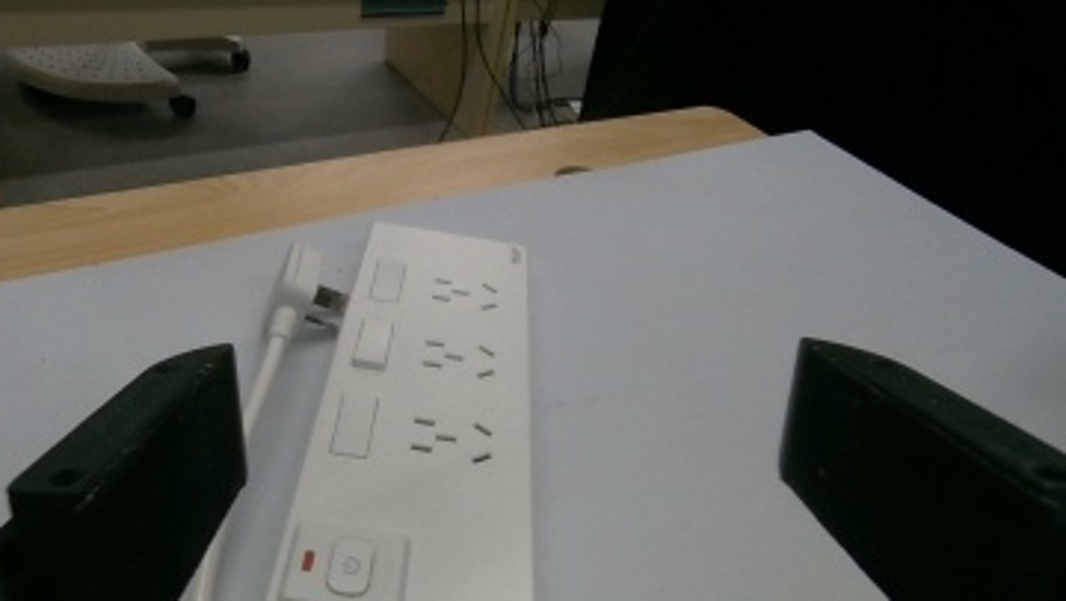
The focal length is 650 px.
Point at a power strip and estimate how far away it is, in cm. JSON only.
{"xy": [398, 593], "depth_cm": 20.2}
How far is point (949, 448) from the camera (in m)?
0.069
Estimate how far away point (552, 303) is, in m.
0.357
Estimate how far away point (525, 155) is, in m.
0.517
